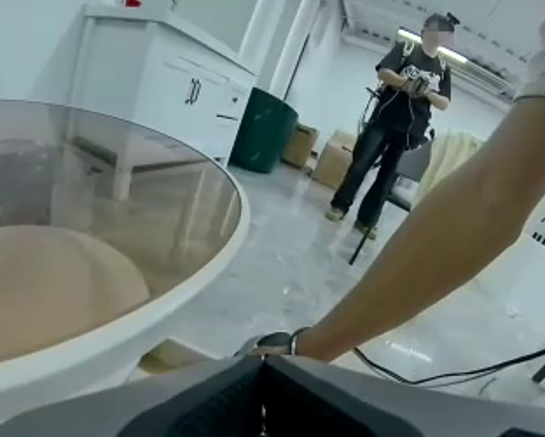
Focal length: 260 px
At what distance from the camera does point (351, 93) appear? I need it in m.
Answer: 4.455 m
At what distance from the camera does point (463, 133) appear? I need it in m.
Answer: 0.927 m
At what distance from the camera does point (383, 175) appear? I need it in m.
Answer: 1.822 m
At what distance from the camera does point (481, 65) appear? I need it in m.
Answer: 3.335 m
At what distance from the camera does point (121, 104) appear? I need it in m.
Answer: 0.925 m
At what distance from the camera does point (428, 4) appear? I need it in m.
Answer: 2.781 m
